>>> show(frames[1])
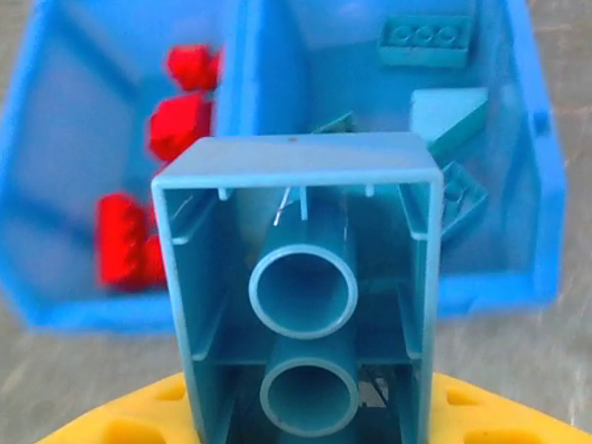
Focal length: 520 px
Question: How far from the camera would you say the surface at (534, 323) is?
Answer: 29.7 centimetres.

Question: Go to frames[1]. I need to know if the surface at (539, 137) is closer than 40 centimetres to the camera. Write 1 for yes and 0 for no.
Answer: 1

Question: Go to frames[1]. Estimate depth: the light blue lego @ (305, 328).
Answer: 7.0 centimetres.

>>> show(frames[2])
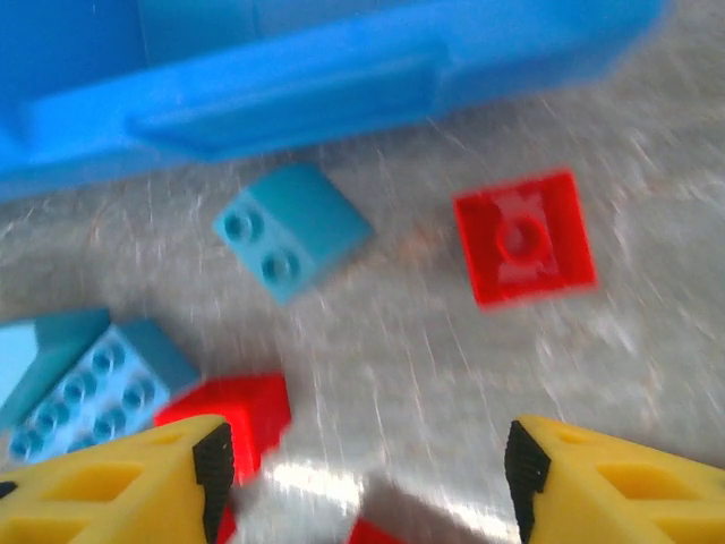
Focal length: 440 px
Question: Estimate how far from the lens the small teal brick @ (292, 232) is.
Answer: 12.5 centimetres.

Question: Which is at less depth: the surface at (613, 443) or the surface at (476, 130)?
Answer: The surface at (613, 443).

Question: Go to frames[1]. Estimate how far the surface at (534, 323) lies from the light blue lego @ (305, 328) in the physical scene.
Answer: 27.1 centimetres.

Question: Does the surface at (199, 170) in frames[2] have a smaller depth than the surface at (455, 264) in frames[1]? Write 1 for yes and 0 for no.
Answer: 1

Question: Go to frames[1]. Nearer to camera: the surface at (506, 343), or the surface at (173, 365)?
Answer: The surface at (506, 343).

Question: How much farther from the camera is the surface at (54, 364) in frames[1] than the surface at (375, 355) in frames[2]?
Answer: 22.2 centimetres.

